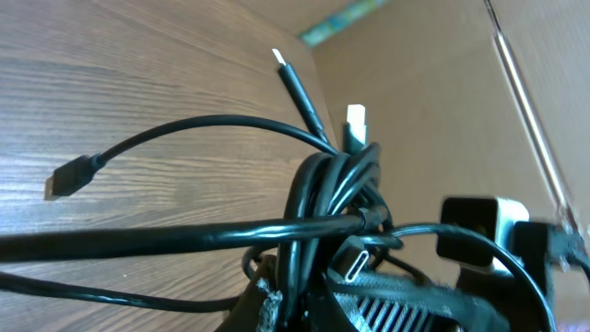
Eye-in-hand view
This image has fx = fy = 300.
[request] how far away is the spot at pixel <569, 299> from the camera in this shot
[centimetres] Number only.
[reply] 57.9
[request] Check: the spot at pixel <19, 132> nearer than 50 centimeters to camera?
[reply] yep
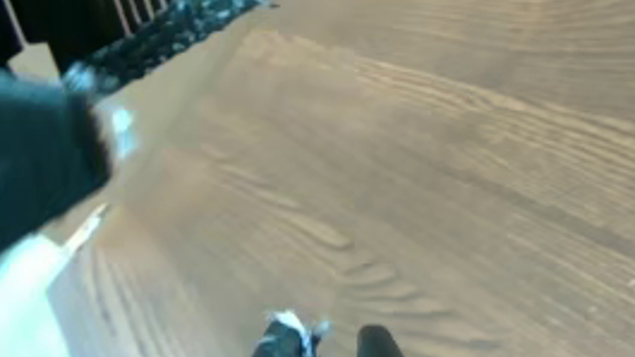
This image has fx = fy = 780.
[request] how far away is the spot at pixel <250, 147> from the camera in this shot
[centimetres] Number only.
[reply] 83.5
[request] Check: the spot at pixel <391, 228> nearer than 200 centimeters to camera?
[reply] yep
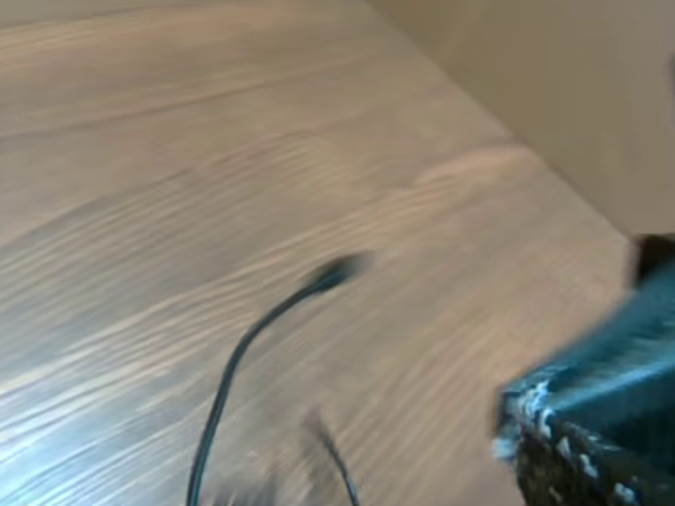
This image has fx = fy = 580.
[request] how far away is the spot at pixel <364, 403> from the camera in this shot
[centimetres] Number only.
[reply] 50.1
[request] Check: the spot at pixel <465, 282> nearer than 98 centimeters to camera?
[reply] yep
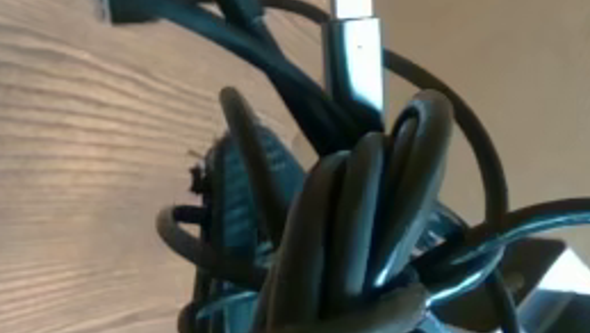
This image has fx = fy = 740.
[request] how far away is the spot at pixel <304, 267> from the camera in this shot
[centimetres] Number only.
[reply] 9.3
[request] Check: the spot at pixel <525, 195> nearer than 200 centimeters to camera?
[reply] yep
